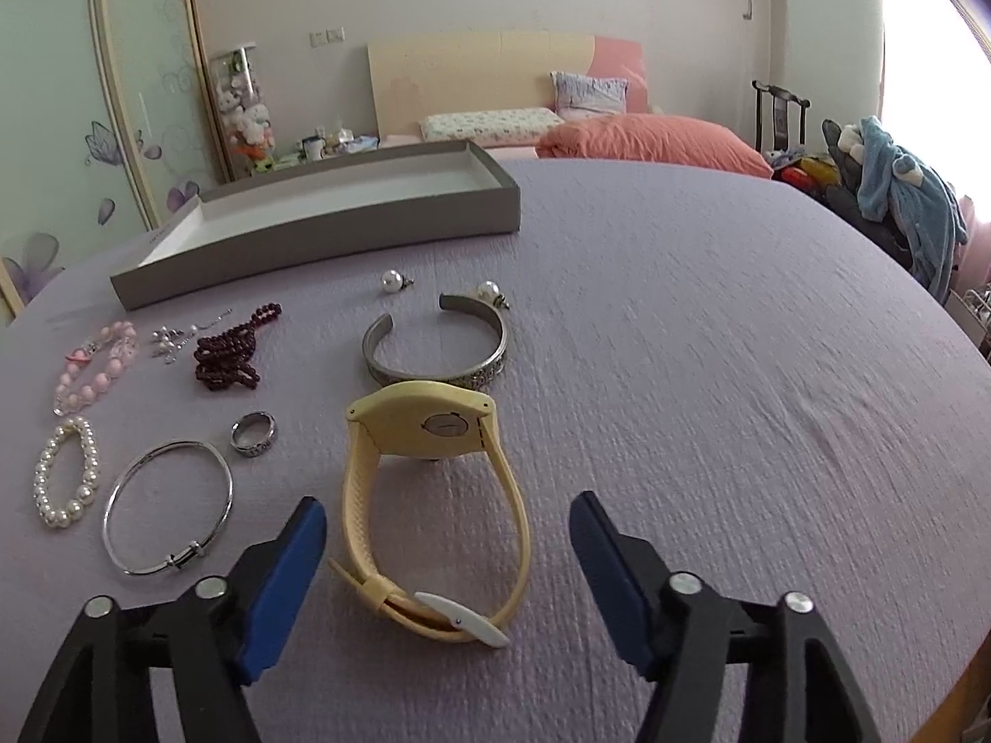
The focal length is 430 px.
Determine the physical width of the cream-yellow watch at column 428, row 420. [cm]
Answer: It measures about 5.3cm.
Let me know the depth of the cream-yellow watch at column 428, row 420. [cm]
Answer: I'd say 12.7cm.
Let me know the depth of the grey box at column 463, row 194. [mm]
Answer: 258mm.
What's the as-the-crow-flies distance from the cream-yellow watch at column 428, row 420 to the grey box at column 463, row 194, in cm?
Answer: ~19.1cm
